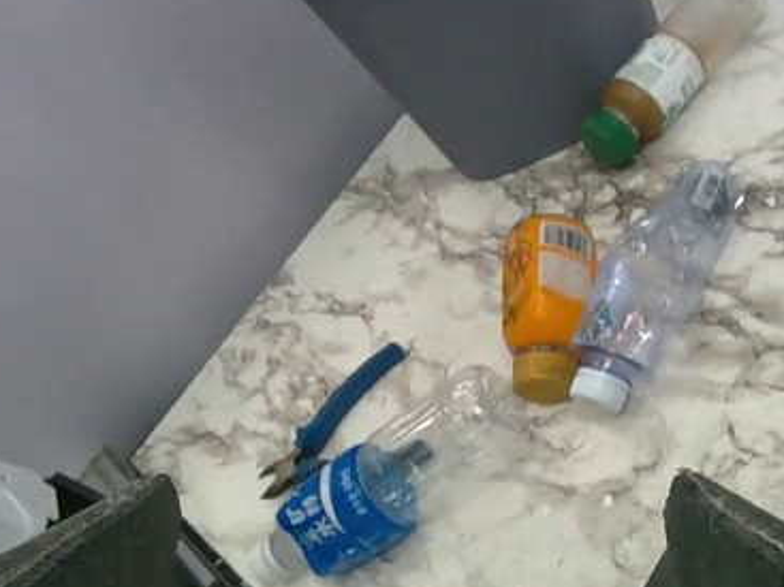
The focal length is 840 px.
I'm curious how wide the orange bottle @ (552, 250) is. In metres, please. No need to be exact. about 0.05 m
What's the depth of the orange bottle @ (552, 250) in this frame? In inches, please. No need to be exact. about 21 in
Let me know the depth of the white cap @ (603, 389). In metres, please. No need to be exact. about 0.48 m
